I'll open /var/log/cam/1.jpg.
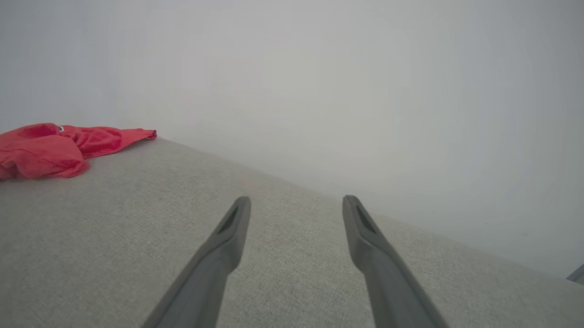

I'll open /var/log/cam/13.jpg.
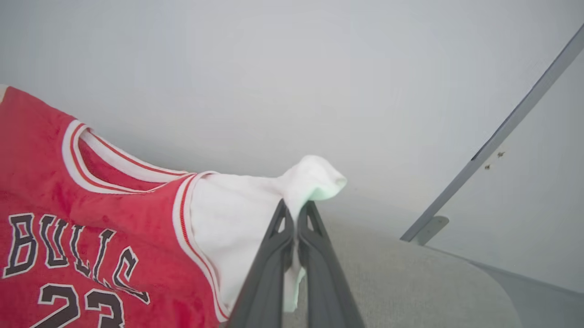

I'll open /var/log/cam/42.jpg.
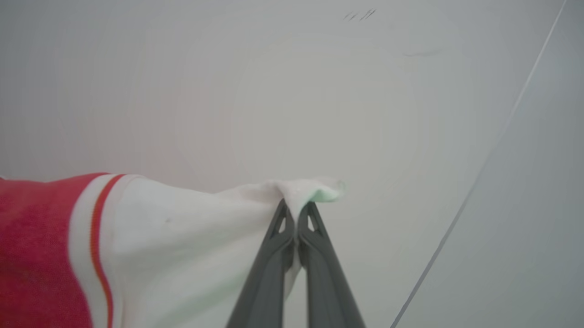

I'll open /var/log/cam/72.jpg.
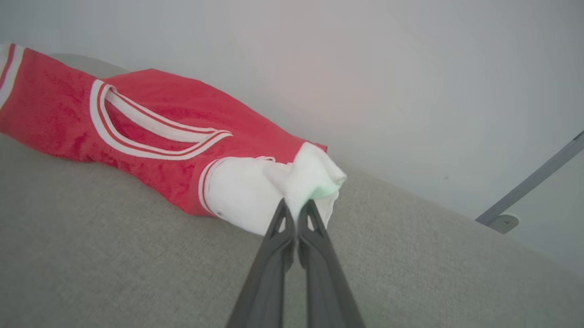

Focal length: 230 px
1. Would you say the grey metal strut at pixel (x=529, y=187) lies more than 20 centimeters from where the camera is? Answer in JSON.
{"answer": true}
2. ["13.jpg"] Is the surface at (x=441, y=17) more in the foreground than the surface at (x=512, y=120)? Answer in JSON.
{"answer": true}
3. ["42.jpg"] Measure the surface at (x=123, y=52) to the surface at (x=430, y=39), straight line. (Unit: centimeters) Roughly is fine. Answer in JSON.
{"answer_cm": 48}
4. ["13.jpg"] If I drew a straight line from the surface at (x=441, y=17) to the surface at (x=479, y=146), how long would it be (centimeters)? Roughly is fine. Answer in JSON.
{"answer_cm": 23}
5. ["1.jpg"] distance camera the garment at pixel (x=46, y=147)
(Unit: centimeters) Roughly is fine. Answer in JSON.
{"answer_cm": 32}
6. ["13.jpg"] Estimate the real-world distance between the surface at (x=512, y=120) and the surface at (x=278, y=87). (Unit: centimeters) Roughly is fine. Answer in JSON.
{"answer_cm": 42}
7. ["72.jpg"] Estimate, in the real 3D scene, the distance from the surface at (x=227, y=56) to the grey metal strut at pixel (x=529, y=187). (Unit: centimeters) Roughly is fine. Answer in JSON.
{"answer_cm": 61}
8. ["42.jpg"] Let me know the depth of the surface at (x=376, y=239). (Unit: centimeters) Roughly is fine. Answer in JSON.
{"answer_cm": 32}
